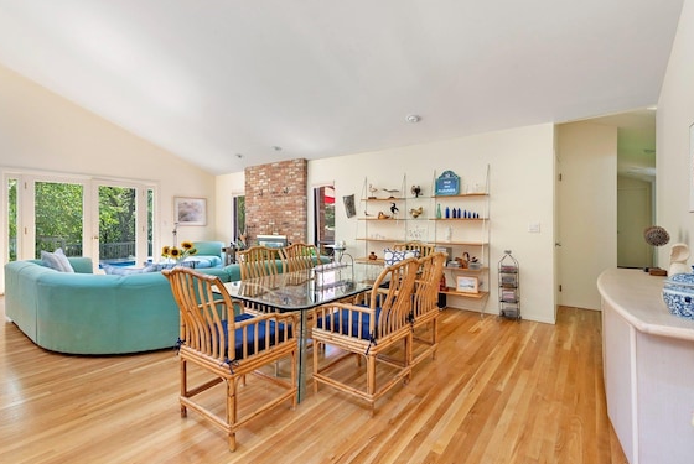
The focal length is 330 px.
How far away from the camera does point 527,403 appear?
2.26 m

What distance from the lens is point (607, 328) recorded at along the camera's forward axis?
217cm

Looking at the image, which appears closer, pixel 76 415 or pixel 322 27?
pixel 76 415

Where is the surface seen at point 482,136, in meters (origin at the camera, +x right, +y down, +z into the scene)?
(1.82, -1.29, 4.40)

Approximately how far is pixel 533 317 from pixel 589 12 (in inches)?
127

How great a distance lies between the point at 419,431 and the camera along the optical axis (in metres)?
1.96

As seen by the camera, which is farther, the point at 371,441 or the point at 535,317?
the point at 535,317

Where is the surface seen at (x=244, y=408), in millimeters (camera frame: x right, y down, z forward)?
(-667, 1148, 2147)

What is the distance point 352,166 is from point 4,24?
5.00 meters

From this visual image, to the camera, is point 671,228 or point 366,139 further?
point 366,139

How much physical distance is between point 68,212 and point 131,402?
5537 millimetres

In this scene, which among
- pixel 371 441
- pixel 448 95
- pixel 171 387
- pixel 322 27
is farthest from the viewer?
pixel 448 95

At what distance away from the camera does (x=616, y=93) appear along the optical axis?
3271mm

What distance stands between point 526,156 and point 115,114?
682 cm

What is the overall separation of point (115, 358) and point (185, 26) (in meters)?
3.34

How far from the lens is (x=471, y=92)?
11.7 feet

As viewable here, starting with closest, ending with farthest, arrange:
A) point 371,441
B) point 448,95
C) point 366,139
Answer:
point 371,441 < point 448,95 < point 366,139

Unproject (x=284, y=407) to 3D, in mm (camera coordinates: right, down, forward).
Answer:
(-414, 1153, 2177)

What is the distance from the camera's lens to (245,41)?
340 centimetres

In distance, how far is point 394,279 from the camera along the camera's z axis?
2.10 metres

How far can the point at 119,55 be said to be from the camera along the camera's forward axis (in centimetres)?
404

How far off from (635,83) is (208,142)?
629 cm

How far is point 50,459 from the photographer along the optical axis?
168 centimetres
